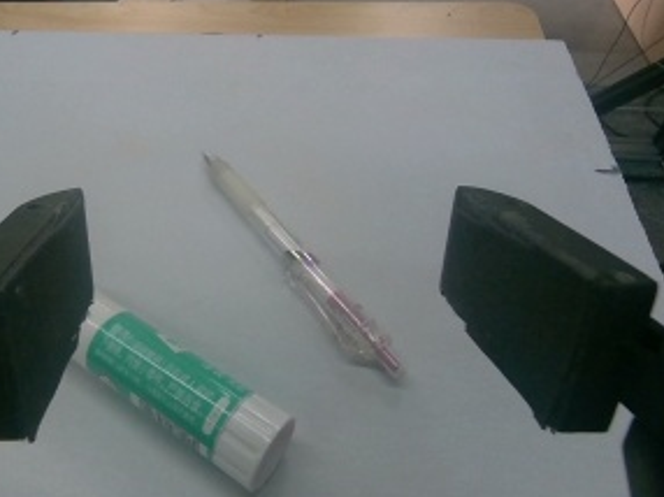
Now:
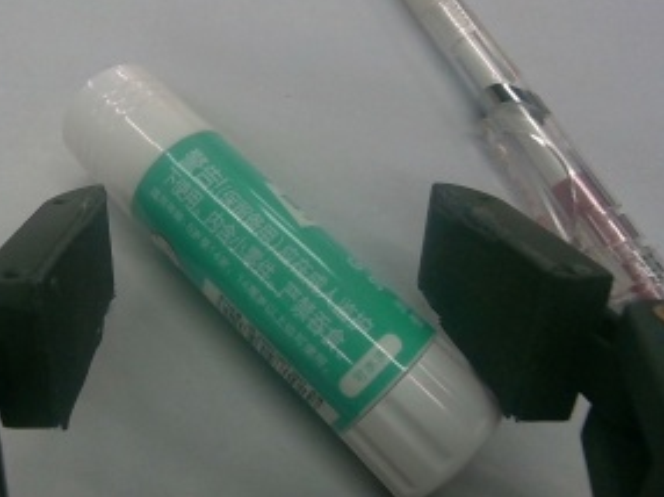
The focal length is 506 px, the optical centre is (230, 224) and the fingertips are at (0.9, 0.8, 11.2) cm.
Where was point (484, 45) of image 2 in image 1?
[279, 230]
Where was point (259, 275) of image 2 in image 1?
[155, 382]
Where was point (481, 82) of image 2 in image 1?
[282, 250]
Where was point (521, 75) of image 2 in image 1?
[302, 242]
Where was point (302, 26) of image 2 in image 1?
[180, 235]
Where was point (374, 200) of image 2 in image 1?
[231, 331]
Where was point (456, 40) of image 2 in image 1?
[265, 229]
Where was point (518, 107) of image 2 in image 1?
[300, 262]
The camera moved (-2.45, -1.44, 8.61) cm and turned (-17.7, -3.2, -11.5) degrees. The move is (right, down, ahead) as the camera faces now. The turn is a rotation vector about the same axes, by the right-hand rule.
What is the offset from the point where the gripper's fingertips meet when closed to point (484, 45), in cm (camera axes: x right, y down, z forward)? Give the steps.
Same point in image 1: (279, 230)
Lens distortion: small
Without the rotation = (279, 230) rotated by (17.7, 3.2, 11.5) degrees = (324, 83)
Disparity in x = 324 - 484 = -160 px
Pixels from centre = 324 - 230 = 94 px
Depth = (focal length * move right - pixels from centre * move ahead) / disparity = (506 * (-2.45) - 94 * 8.61) / (-160) = (-1239.7 - 809.34) / (-160) = -2049.04 / (-160) = 12.8 cm
Right of the camera = (x - centre x) * depth / focal length = (484 - 230) * 12.8 / 506 = 6.4 cm
Down from the camera = (y - centre y) * depth / focal length = (45 - 224) * 12.8 / 506 = -4.5 cm
From the fingertips = (right, down, depth) - fingertips = (6.4, -4.5, 12.8) - (0.9, 0.8, 11.2) = (5.5, -5.3, 1.6) cm
Would closing now pinch that exact spot? no
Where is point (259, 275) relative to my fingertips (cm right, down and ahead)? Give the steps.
Same point in image 1: (155, 382)
Lens distortion: small
Without the rotation = (155, 382) rotated by (17.7, 3.2, 11.5) degrees = (173, 207)
Disparity in x = 173 - 259 = -86 px
Pixels from centre = 173 - 230 = -57 px
Depth = (focal length * move right - pixels from centre * move ahead) / disparity = (506 * (-2.45) - (-57) * 8.61) / (-86) = (-1239.7 - (-490.77)) / (-86) = -748.93 / (-86) = 8.7 cm
Right of the camera = (x - centre x) * depth / focal length = (259 - 230) * 8.7 / 506 = 0.5 cm
Down from the camera = (y - centre y) * depth / focal length = (275 - 224) * 8.7 / 506 = 0.9 cm
From the fingertips = (right, down, depth) - fingertips = (0.5, 0.9, 8.7) - (0.9, 0.8, 11.2) = (-0.4, 0.1, -2.5) cm
Would closing now pinch that exact spot? yes
